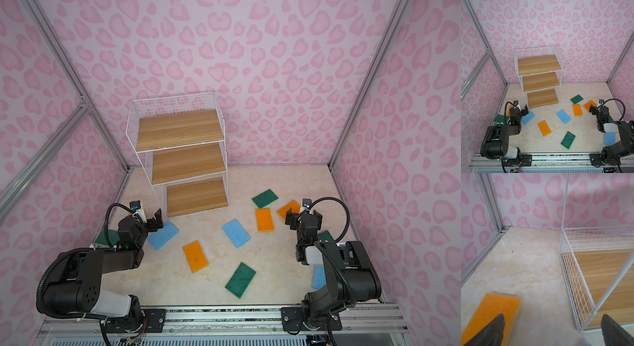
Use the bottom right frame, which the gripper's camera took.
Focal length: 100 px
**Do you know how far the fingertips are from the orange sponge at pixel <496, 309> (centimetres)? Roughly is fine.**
13 cm

